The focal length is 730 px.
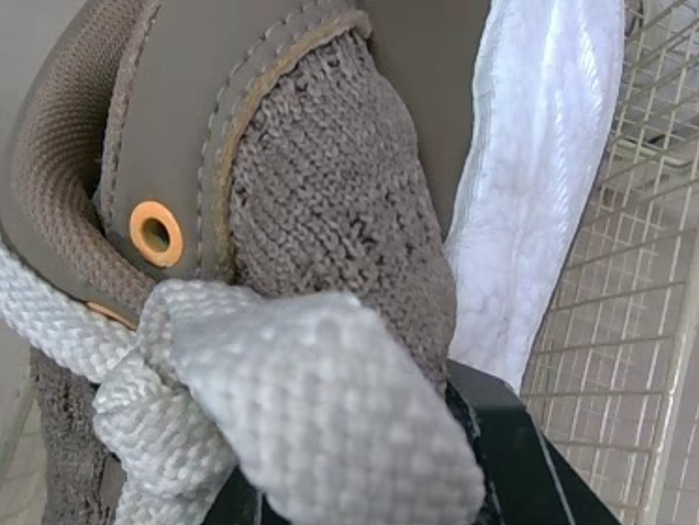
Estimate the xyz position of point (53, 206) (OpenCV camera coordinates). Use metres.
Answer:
(-0.034, -0.006, 0.084)

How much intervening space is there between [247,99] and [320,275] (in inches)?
0.83

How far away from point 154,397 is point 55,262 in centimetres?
2.5

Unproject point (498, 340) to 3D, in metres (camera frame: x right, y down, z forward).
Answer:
(0.021, 0.011, 0.103)

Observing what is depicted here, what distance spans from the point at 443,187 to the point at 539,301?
0.025 m

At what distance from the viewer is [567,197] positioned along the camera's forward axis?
0.105 metres

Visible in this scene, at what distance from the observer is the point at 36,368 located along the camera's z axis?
9.2 cm

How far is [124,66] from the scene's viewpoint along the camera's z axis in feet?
0.279

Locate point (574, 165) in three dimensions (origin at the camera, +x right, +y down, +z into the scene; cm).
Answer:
(3.1, -1.3, 10.4)

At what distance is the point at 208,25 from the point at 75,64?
0.056 feet

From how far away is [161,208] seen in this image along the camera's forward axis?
3.28 inches

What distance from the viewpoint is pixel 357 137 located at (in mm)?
81

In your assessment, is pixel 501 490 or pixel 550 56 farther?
pixel 550 56

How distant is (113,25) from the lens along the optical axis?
87mm

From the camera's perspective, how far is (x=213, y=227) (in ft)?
0.269

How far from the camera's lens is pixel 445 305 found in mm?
83

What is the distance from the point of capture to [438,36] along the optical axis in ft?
0.316

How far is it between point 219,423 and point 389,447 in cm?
1.4
